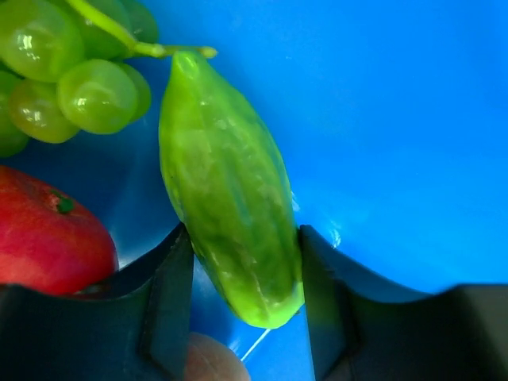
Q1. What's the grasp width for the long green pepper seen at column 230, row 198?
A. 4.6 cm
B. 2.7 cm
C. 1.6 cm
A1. A

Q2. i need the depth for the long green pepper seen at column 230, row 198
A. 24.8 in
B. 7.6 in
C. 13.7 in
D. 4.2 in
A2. D

